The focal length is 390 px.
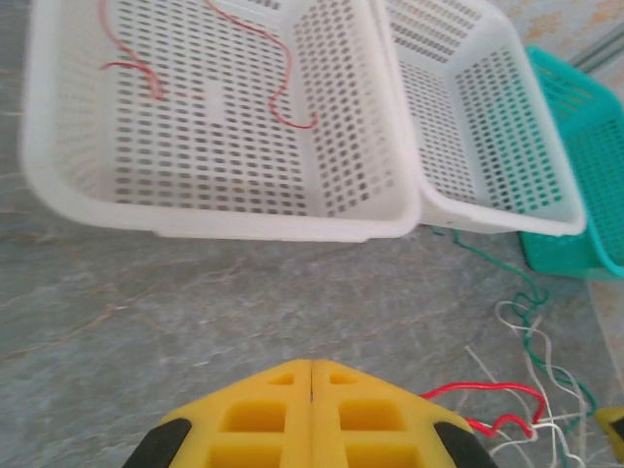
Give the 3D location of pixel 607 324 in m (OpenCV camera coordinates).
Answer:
(0.491, 0.151, 0.643)

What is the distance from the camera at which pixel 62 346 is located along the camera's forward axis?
24.9 centimetres

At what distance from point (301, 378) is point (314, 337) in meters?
0.27

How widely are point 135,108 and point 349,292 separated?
25.5 centimetres

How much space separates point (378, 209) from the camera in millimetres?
327

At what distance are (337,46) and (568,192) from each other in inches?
12.39

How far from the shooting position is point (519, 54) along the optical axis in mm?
531

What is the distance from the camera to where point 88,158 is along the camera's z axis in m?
0.27

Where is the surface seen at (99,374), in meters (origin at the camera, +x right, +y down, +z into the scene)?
(-0.142, 0.094, 0.254)

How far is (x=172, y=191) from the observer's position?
32.1 cm

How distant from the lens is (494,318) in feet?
1.53

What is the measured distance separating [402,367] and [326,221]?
197mm

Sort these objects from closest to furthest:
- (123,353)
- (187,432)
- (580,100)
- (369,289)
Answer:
(187,432) < (123,353) < (369,289) < (580,100)

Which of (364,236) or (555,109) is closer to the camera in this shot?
(364,236)

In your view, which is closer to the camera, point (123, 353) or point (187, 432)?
point (187, 432)

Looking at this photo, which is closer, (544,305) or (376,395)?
(376,395)

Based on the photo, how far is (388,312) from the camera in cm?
39.1

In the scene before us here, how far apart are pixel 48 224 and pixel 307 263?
0.21 m

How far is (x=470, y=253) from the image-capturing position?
489mm

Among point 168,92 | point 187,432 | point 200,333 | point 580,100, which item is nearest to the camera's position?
point 187,432

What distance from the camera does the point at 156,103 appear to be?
340 millimetres

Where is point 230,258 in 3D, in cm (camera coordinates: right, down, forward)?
(-6.9, 2.1, 33.0)
